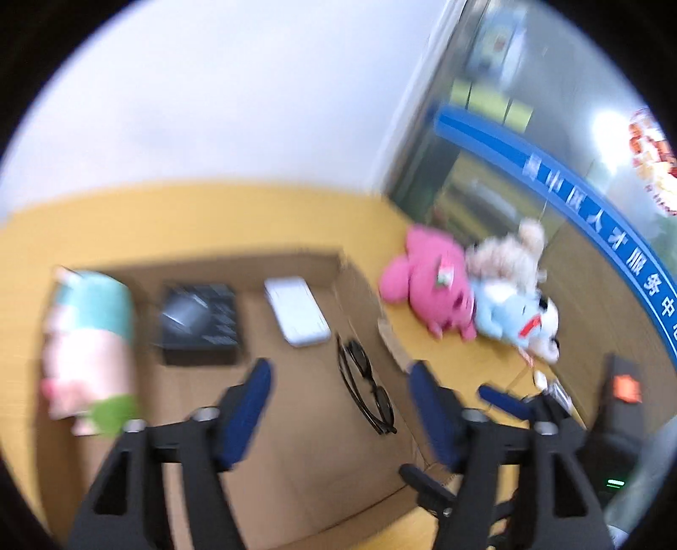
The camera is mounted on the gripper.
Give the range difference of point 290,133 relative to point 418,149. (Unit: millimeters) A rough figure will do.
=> -184
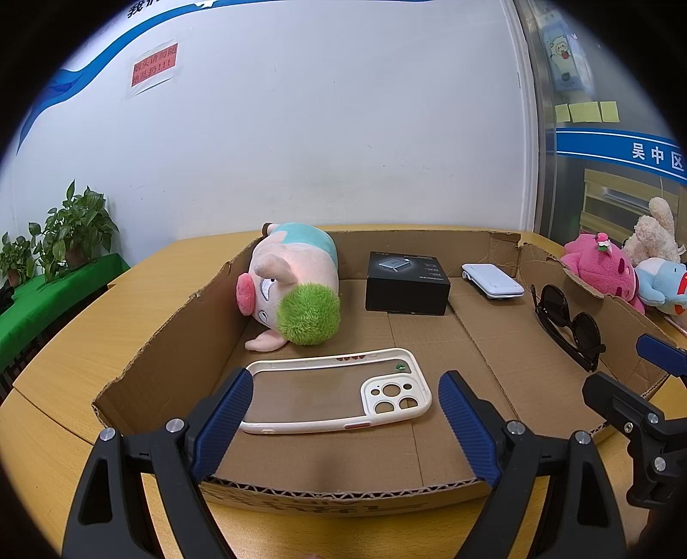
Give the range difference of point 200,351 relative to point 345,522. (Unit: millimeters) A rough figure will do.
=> 79
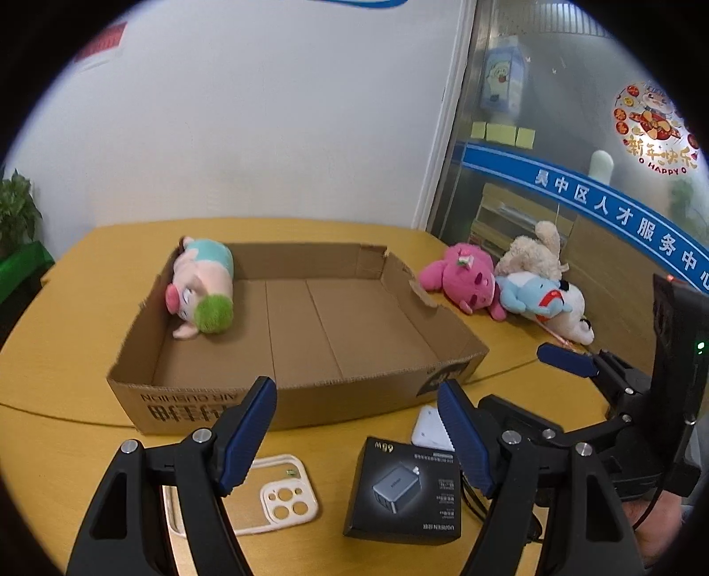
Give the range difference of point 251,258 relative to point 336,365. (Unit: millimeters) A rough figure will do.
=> 121
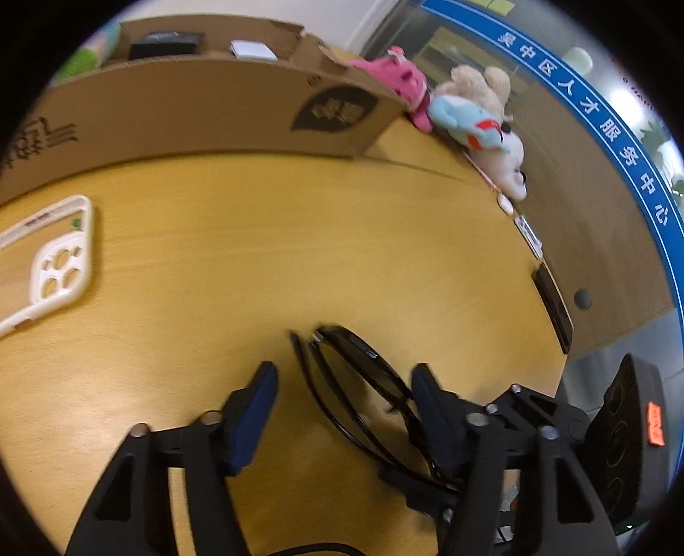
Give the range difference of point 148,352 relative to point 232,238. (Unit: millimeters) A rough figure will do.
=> -51
